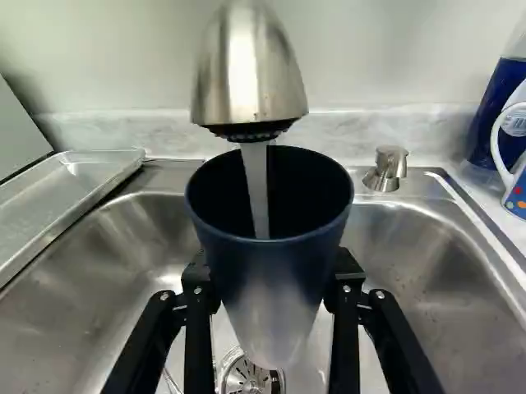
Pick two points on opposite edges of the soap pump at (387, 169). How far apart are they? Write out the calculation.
Actual span: about 6.7 cm
Opposite edges: (378, 190), (398, 146)
Span in pixels = sqrt((398 - 378)^2 + (190 - 146)^2) = 48 px
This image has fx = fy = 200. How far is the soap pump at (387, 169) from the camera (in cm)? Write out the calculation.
Depth = focal length * actual span / span in pixels = 200 * 6.7 / 48 = 27.9 cm
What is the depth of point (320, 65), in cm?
31.5
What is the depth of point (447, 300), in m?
0.244
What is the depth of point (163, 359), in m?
0.106
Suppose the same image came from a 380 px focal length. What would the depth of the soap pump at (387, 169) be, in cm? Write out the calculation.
Depth = focal length * actual span / span in pixels = 380 * 6.7 / 48 = 53.0 cm
